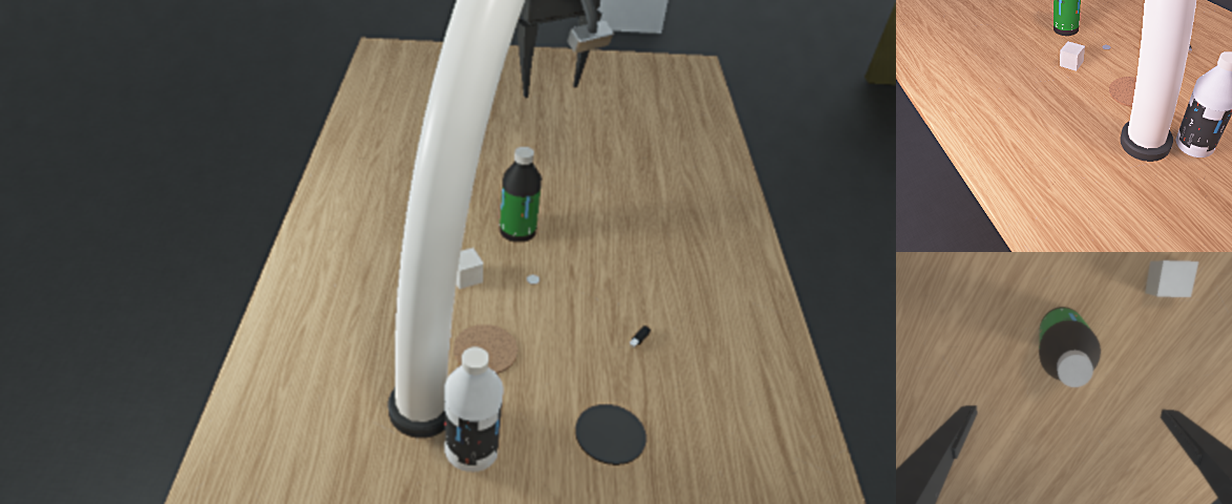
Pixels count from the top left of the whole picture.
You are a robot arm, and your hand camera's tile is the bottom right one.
Guess how far the bottle at pixel (x=1069, y=343) is from the lens. Report lengths in centimetres. Tell me briefly. From the viewpoint of this photo, the bottle at pixel (x=1069, y=343) is 25cm away.
depth of the block at pixel (x=1171, y=278)
Report lengths in centimetres. Tell me briefly. The z-distance from the camera to the block at pixel (x=1171, y=278) is 33cm.
What's the distance to the spot at (x=1051, y=338) from the camera position? Report lengths in centimetres. Tell me briefly. The camera sees the spot at (x=1051, y=338) at a depth of 26cm.
Let me know whether the spot at (x=972, y=501) is farther from the camera than 40cm. yes
